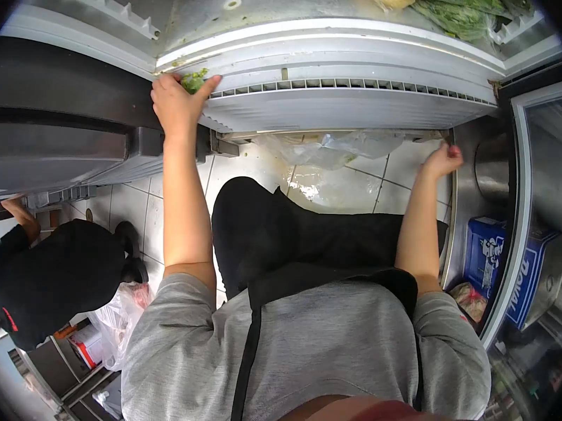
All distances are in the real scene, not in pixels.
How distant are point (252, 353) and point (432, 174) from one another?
1.343ft

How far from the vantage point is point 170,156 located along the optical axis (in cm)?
26.7

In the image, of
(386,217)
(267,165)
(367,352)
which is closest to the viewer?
(367,352)

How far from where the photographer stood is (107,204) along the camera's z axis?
90.2 cm

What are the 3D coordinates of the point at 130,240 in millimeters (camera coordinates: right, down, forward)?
(-636, 125, 747)

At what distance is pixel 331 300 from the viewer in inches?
8.23

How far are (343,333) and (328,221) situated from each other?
0.345m

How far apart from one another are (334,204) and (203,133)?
0.468m

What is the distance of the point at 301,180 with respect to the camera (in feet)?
2.375

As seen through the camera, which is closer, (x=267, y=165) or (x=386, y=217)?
(x=386, y=217)

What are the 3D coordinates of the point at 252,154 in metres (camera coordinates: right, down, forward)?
(-0.099, -0.197, 0.738)

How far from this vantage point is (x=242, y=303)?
0.701ft

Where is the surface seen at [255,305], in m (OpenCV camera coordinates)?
(-0.025, 0.093, 0.197)

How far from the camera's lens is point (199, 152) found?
52.1cm

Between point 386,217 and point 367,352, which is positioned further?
point 386,217

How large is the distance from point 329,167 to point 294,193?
0.489ft

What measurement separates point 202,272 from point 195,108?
0.770 ft

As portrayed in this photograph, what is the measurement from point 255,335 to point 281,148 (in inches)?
20.14

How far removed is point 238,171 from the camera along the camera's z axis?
75.5cm

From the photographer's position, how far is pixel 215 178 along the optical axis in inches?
30.43

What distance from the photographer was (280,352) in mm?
153

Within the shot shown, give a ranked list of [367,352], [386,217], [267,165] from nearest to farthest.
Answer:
[367,352]
[386,217]
[267,165]
